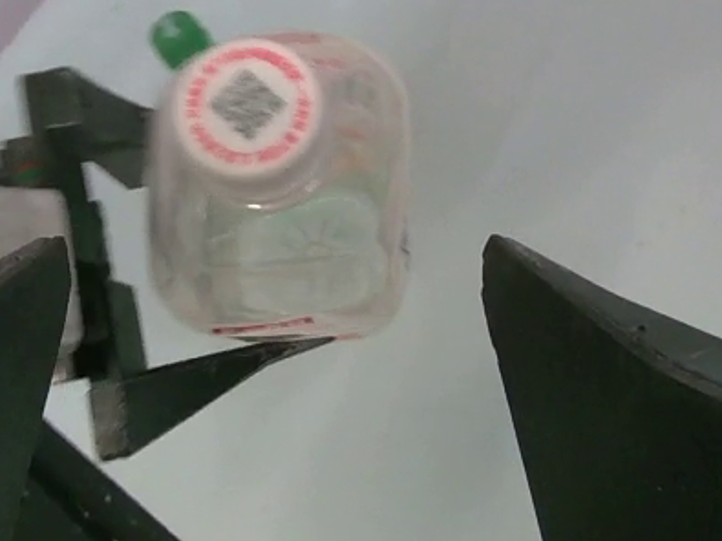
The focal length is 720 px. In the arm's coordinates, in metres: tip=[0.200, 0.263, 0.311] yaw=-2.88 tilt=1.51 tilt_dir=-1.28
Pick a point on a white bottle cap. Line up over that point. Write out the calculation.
White bottle cap: pixel (247, 99)
Spot straight below the gripper: (502, 501)
Gap right in the picture ≈ 0.004 m
Gap up in the picture ≈ 0.023 m
Picture right, in the arm's axes = (cos(yaw), sin(yaw)) = (cos(-2.88), sin(-2.88)) = (-0.966, -0.259)
Picture up, in the arm's axes = (-sin(yaw), cos(yaw)) = (0.259, -0.966)
Move = gap right × picture right + gap up × picture up = 0.004 × (-0.966, -0.259) + 0.023 × (0.259, -0.966) = (0.002, -0.023) m
Goal = tip + move = (0.200, 0.263) + (0.002, -0.023) = (0.202, 0.240) m
Length of the move = √(0.002² + (-0.023)²) = 0.023 m
Lined up to begin with (within 0.02 m)? 0.023 ≥ 0.02, so no
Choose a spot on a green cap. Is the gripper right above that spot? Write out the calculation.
Green cap: pixel (180, 35)
Spot straight below the gripper: (502, 501)
Gap right in the picture ≈ -0.114 m
Gap up in the picture ≈ 0.228 m
Picture right, in the arm's axes = (cos(yaw), sin(yaw)) = (cos(-2.88), sin(-2.88)) = (-0.966, -0.259)
Picture up, in the arm's axes = (-sin(yaw), cos(yaw)) = (0.259, -0.966)
Move = gap right × picture right + gap up × picture up = -0.114 × (-0.966, -0.259) + 0.228 × (0.259, -0.966) = (0.169, -0.191) m
Goal = tip + move = (0.200, 0.263) + (0.169, -0.191) = (0.369, 0.072) m
Length of the move = √(0.169² + (-0.191)²) = 0.255 m
Lined up (within 0.02 m)? 0.255 ≥ 0.02, so no
